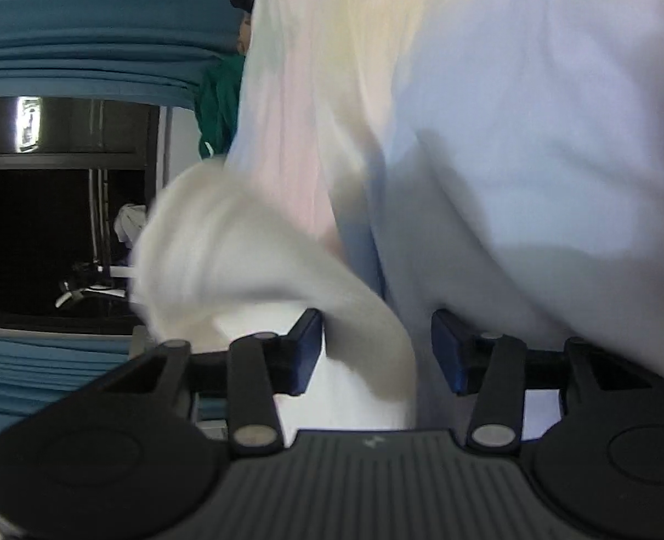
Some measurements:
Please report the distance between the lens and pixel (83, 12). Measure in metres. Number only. 1.152
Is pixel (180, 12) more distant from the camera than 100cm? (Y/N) Y
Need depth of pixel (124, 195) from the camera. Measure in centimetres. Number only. 205.1
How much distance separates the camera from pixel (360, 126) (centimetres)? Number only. 24.2
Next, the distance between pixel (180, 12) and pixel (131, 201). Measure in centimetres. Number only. 112.8
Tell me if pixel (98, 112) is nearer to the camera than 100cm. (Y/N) N
